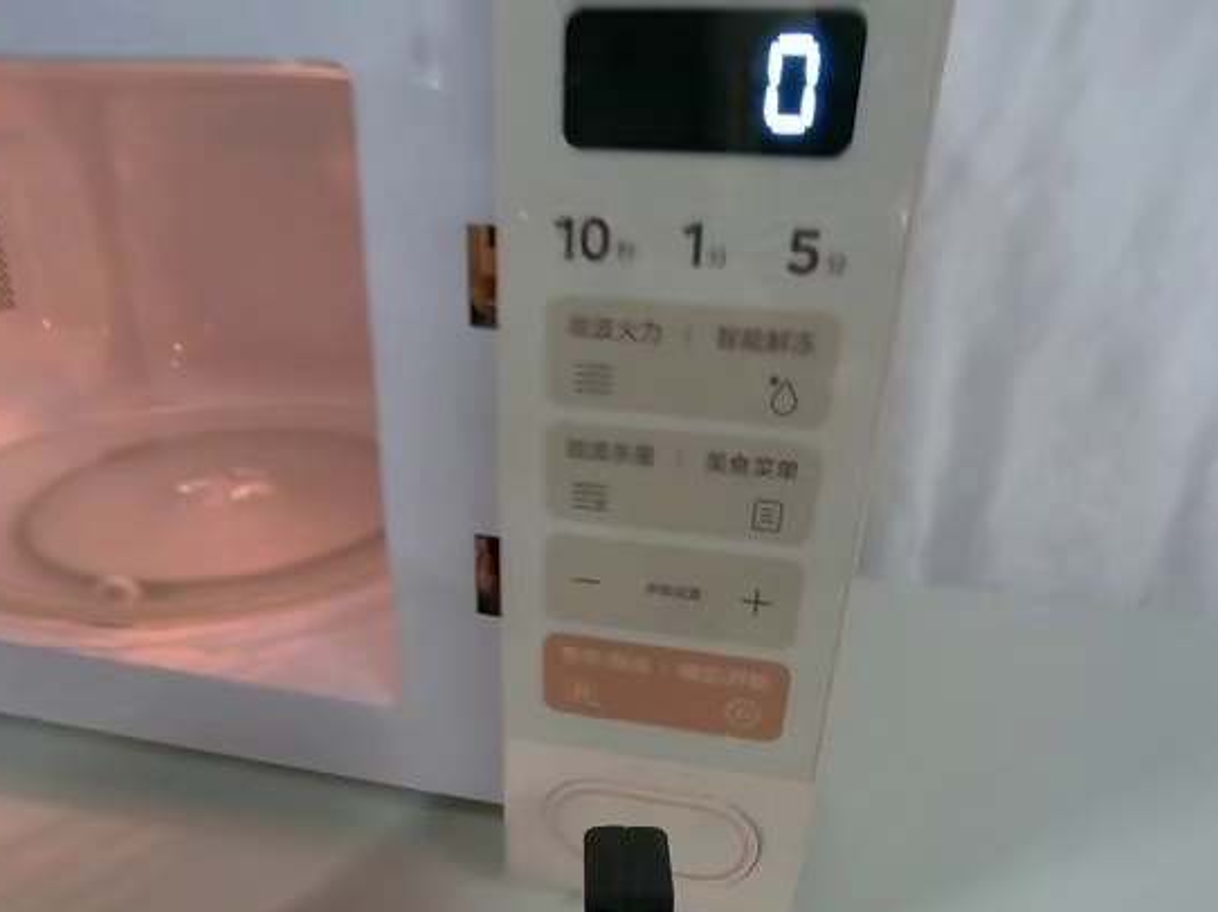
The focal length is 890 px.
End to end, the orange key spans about 5.8cm.
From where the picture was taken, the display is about 15.5cm away.
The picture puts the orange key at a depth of 21.2cm.
